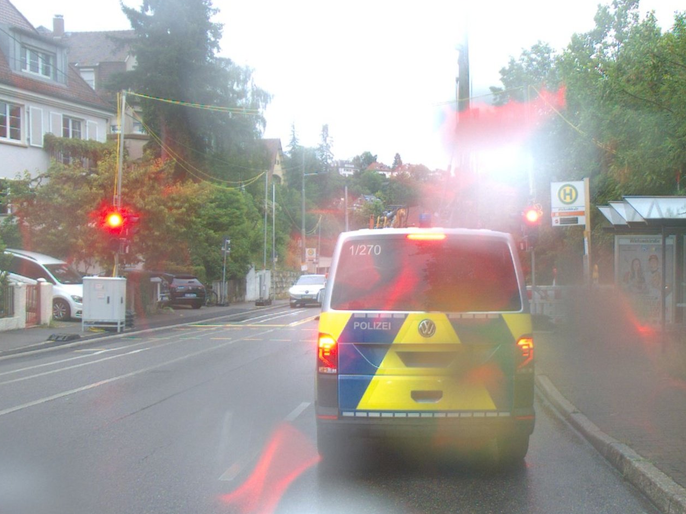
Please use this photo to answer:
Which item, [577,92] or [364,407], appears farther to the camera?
[577,92]

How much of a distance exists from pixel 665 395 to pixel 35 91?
32.6 meters

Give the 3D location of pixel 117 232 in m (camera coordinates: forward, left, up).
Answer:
(23.71, 5.88, 0.60)

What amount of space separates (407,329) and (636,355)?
32.6 ft

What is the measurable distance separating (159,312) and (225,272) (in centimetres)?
843

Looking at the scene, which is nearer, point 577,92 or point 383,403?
point 383,403

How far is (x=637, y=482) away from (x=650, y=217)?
8482 millimetres

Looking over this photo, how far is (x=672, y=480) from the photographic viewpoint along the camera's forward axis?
6069mm

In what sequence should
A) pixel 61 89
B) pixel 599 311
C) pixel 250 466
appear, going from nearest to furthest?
pixel 250 466
pixel 599 311
pixel 61 89

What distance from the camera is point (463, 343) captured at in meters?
6.94

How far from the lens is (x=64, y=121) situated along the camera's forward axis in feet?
130

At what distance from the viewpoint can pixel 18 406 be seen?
1040cm

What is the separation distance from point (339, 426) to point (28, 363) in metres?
10.4

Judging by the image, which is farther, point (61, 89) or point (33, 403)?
point (61, 89)

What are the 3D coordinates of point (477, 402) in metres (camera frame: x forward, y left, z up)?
(6.89, -1.06, -1.10)

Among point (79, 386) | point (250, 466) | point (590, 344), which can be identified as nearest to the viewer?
point (250, 466)

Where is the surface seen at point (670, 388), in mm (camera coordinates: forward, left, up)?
(11204, -4257, -1630)

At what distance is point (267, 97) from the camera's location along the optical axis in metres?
65.0

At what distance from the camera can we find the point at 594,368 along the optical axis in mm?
13850

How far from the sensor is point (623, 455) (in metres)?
7.27

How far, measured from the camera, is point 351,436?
6.90m

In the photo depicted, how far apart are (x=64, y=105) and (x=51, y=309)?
58.5ft

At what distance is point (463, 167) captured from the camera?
187 feet
